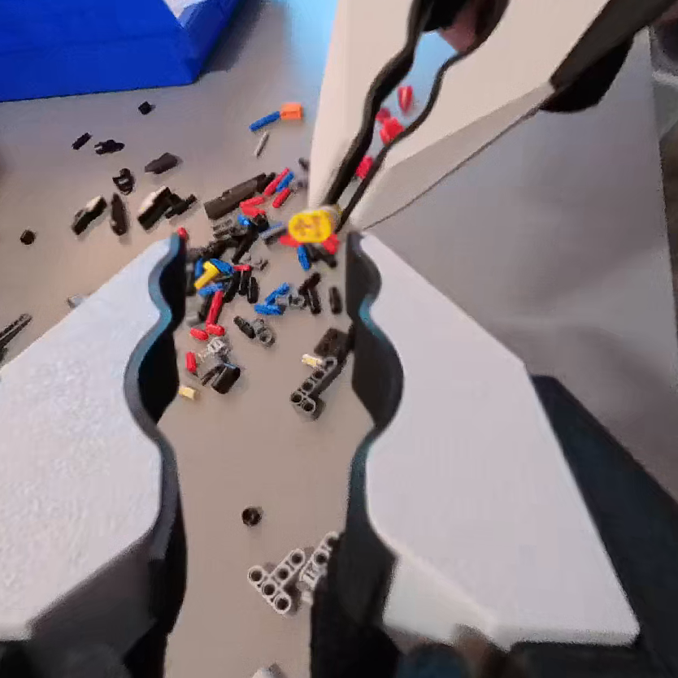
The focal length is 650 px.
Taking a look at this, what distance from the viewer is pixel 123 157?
18.74 inches

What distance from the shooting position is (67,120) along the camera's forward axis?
0.525 meters

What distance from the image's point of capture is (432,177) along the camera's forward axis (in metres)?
0.172

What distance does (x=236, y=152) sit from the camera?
1.472 feet

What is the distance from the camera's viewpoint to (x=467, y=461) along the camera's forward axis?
0.083m
